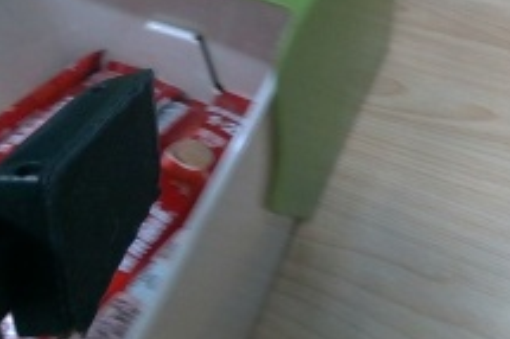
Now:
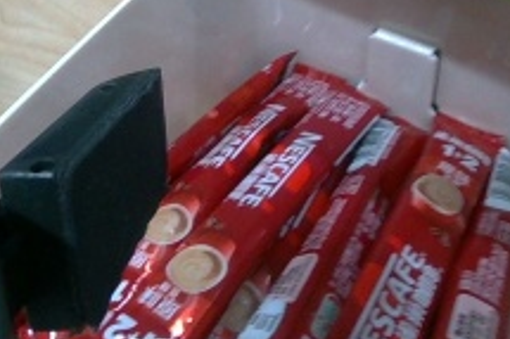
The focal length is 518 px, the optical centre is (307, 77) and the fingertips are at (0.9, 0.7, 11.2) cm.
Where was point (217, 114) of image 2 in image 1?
[14, 109]
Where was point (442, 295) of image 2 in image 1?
[168, 232]
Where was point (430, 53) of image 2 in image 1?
[195, 38]
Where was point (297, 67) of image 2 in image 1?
[109, 64]
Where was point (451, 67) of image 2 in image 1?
[219, 50]
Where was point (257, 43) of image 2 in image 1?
[62, 45]
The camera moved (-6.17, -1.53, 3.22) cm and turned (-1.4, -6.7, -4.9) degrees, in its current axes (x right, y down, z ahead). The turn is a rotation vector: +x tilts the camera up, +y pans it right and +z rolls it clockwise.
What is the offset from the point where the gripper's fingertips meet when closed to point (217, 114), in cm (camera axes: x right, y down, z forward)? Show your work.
Match in image 1: (14, 109)
Lens distortion: small
Without the rotation = (14, 109) rotated by (1.4, 6.7, 4.9) degrees = (88, 74)
Shift in x = 88 - 217 = -129 px
Pixels from centre = 88 - 307 = -219 px
Depth = (focal length × move right - pixels from centre × move ahead) / shift = (518 × (-6.17) - (-219) × 3.22) / (-129) = (-3196.06 - (-705.18)) / (-129) = -2490.88 / (-129) = 19.3 cm
Right of the camera = (x - centre x) × depth / focal length = (217 - 307) × 19.3 / 518 = -3.4 cm
Down from the camera = (y - centre y) × depth / focal length = (114 - 77) × 19.3 / 518 = 1.4 cm
From the fingertips = (right, down, depth) - fingertips = (-3.4, 1.4, 19.3) - (0.9, 0.7, 11.2) = (-4.3, 0.7, 8.1) cm
Would closing now pinch that exact spot? no
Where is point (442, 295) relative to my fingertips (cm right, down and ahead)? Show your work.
Match in image 1: (168, 232)
Lens distortion: small
Without the rotation = (168, 232) rotated by (1.4, 6.7, 4.9) degrees = (220, 205)
Shift in x = 220 - 442 = -222 px
Pixels from centre = 220 - 307 = -87 px
Depth = (focal length × move right - pixels from centre × move ahead) / shift = (518 × (-6.17) - (-87) × 3.22) / (-222) = (-3196.06 - (-280.14)) / (-222) = -2915.92 / (-222) = 13.1 cm
Right of the camera = (x - centre x) × depth / focal length = (442 - 307) × 13.1 / 518 = 3.4 cm
Down from the camera = (y - centre y) × depth / focal length = (295 - 77) × 13.1 / 518 = 5.5 cm
From the fingertips = (right, down, depth) - fingertips = (3.4, 5.5, 13.1) - (0.9, 0.7, 11.2) = (2.5, 4.8, 1.9) cm
Would closing now pinch that exact spot? no
